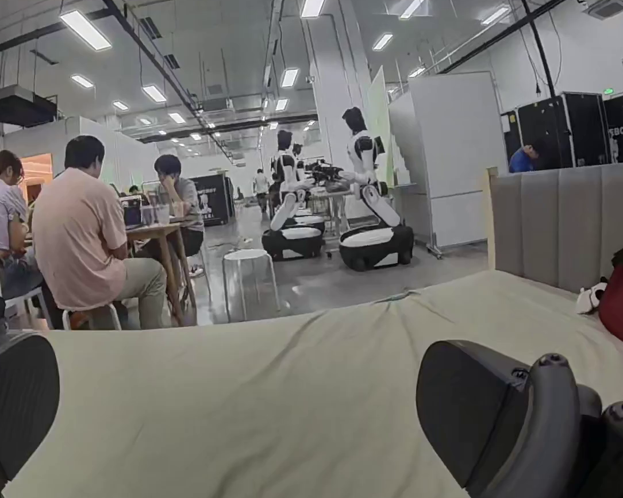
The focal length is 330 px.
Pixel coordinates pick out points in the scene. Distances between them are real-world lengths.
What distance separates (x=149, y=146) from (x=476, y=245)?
7503 mm

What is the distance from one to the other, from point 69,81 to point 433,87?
7589mm

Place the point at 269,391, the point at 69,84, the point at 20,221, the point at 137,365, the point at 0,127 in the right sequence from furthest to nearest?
the point at 69,84 → the point at 0,127 → the point at 20,221 → the point at 137,365 → the point at 269,391

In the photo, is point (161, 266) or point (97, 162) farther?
point (161, 266)

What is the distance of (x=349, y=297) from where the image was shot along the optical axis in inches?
98.74

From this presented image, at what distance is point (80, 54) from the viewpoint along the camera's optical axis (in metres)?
4.79

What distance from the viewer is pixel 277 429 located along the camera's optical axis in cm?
53.1

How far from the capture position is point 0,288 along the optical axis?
1070 mm

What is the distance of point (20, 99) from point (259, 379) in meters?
6.92

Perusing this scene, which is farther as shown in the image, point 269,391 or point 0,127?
point 0,127

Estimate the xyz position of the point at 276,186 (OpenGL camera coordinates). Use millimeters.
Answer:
(-427, 766, -3950)

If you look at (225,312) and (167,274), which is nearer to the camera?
(167,274)

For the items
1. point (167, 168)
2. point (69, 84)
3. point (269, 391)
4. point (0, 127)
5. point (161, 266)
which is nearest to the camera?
point (269, 391)

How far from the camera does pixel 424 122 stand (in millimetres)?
2961

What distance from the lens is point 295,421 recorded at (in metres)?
0.55

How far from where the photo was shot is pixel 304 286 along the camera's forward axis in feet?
9.51

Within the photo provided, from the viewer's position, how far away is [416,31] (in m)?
6.32

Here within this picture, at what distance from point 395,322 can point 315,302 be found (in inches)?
63.54

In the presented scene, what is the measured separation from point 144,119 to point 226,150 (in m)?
2.31

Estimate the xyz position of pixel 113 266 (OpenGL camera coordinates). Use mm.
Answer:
(-894, -113, -1318)

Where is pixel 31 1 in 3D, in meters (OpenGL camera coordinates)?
(-4.674, 4.150, -2.961)

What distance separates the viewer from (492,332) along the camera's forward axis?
0.75 metres

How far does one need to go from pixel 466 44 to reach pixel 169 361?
356.04 inches
